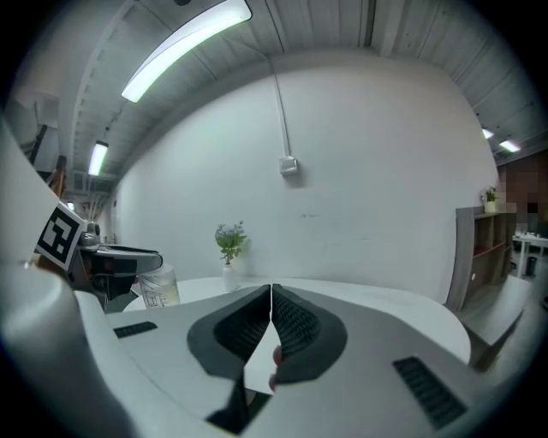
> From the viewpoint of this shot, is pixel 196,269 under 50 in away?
Yep.
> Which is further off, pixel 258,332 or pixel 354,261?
pixel 354,261
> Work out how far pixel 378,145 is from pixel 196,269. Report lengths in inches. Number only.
52.7
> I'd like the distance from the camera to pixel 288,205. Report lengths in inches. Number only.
24.8
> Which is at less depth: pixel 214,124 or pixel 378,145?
pixel 378,145
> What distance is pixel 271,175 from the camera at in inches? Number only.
25.8
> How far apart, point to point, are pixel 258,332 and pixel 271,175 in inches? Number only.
25.7
